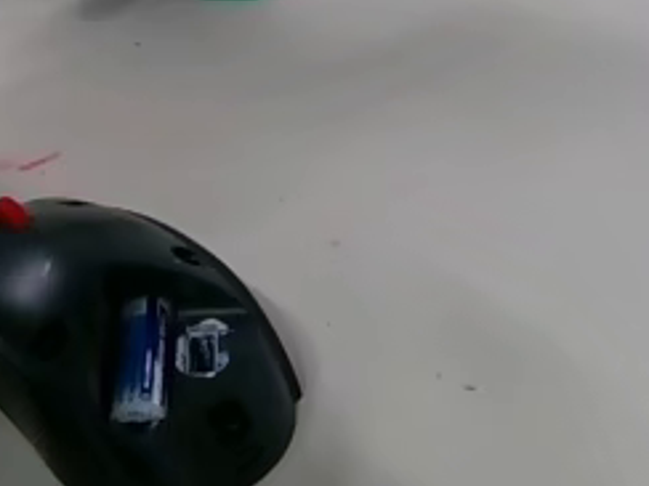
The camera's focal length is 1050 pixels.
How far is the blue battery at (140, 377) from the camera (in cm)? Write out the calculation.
Real size ≈ 2.8 cm
Edge pixels: (138, 424), (145, 299)
Apparent size = √((145 − 138)² + (424 − 299)²) = 125 px
Depth = focal length × real size / apparent size = 1050 × 2.8 / 125 = 23.5 cm
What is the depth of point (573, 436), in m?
0.225
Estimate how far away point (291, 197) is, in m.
0.305
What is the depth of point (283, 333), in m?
0.259
